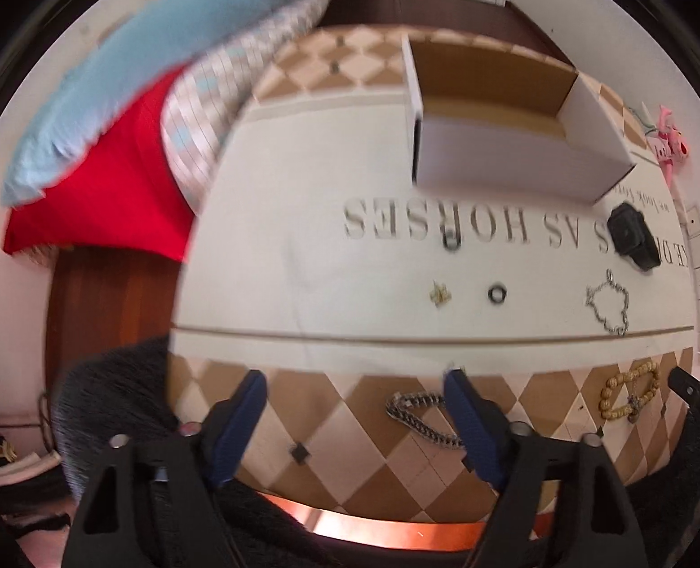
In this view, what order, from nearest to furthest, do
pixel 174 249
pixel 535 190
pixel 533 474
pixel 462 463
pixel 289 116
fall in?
pixel 533 474, pixel 462 463, pixel 535 190, pixel 289 116, pixel 174 249

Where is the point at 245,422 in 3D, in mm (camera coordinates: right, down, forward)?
(-38, 50, 86)

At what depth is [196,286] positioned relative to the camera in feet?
0.690

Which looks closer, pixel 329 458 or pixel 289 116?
pixel 329 458

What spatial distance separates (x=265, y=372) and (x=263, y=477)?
0.086m

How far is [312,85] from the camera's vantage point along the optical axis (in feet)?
0.828

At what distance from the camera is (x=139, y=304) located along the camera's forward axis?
0.756m

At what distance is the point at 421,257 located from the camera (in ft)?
0.616

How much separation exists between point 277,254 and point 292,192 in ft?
0.181

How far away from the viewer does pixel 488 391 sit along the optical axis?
0.159 metres

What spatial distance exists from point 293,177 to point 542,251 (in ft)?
0.696

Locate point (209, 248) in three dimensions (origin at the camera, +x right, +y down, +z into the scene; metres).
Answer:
(-0.122, -0.032, 0.217)

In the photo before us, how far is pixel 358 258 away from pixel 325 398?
0.100m

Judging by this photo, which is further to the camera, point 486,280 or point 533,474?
point 486,280

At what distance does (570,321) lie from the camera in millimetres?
159

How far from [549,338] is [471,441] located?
13.3 centimetres

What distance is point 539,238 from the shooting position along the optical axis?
0.177 meters

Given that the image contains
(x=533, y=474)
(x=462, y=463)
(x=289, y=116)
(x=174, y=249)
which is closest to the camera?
(x=533, y=474)

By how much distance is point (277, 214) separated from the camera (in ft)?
0.700

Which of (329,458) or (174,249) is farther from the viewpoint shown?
(174,249)

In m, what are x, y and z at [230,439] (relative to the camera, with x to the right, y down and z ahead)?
(-0.039, 0.049, 0.072)

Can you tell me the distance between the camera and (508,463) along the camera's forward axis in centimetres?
5.8

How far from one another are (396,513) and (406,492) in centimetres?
2.0
